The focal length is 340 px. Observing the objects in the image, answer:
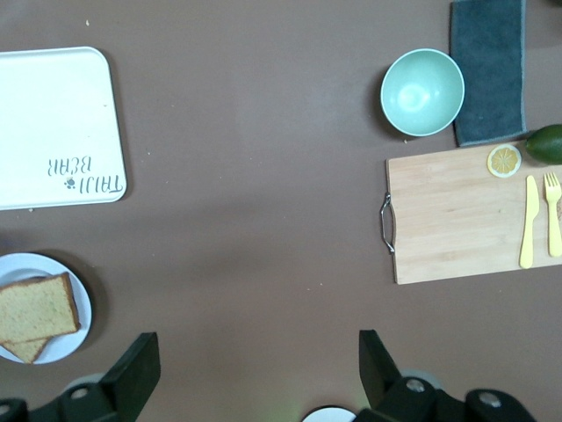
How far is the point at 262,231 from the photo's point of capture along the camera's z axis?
2.063ft

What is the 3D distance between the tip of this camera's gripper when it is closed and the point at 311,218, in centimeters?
46.7

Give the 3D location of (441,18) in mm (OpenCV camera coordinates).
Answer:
(264, -324, 562)

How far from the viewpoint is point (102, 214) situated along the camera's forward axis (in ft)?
2.055

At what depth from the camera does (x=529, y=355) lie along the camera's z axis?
0.668 m

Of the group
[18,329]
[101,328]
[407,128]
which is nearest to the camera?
[407,128]

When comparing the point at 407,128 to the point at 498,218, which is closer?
the point at 407,128

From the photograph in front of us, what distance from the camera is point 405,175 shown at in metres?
0.599

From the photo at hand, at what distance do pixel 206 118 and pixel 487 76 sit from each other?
48.9 cm

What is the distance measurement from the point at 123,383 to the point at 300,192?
517 mm

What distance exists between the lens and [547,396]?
26.93 inches

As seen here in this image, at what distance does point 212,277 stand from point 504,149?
1.878ft

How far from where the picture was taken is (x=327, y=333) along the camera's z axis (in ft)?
2.180

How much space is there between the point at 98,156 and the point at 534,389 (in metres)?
0.959

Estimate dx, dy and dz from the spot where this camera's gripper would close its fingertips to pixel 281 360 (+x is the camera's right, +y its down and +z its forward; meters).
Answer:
(0.008, 0.234, 0.512)

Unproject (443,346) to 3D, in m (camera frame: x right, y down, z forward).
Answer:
(0.316, 0.266, 0.667)

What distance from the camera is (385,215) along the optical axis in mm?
619

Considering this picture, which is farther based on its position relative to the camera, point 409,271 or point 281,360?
point 281,360

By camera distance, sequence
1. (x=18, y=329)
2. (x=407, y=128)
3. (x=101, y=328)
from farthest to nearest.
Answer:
(x=101, y=328)
(x=18, y=329)
(x=407, y=128)

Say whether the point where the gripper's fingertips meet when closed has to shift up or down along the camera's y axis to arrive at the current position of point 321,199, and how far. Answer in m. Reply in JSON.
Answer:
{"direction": "up", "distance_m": 0.084}

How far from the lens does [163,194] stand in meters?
0.618

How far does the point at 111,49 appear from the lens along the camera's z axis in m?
0.574

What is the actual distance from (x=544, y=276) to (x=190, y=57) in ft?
2.498

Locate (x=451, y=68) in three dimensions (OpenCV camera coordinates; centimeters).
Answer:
(26.9, -23.0, 53.7)

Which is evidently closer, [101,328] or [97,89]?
[97,89]

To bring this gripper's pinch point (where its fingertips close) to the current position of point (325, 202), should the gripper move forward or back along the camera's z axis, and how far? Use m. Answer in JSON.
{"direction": "forward", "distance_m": 0.455}

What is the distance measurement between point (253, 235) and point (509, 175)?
0.470m
